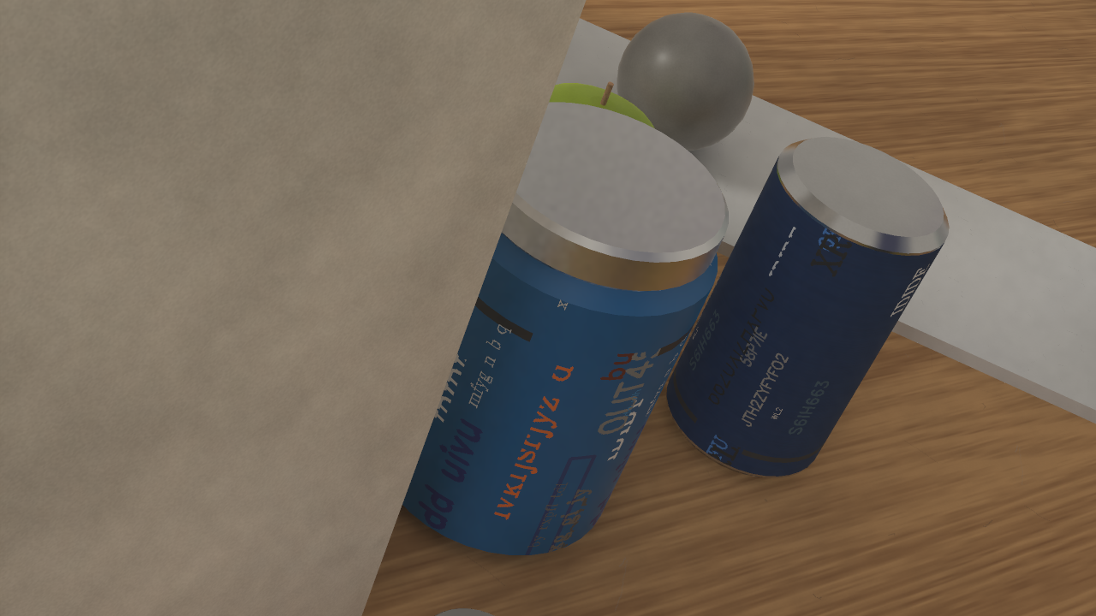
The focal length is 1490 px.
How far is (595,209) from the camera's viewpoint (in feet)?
1.437

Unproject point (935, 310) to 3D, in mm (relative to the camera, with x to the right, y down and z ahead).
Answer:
(183, 1, 700)

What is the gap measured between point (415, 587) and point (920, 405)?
26.9 centimetres

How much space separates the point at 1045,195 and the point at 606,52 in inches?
10.43

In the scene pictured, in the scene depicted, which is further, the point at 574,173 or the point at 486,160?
the point at 574,173

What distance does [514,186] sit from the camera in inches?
13.99

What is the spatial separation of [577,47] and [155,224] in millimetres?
541

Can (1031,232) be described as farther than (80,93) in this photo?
Yes

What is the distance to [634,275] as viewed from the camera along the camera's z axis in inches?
17.00

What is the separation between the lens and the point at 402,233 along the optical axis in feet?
1.092

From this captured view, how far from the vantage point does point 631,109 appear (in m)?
0.623

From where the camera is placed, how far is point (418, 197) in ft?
1.077

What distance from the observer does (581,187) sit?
0.445 m

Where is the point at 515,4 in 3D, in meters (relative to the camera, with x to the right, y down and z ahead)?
(-0.007, -0.063, 0.308)

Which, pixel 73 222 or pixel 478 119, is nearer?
pixel 73 222

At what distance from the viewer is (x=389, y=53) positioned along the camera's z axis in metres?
0.288

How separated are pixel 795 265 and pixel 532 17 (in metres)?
0.228

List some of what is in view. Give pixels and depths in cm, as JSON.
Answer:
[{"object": "ball", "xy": [687, 78], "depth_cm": 69.2}]
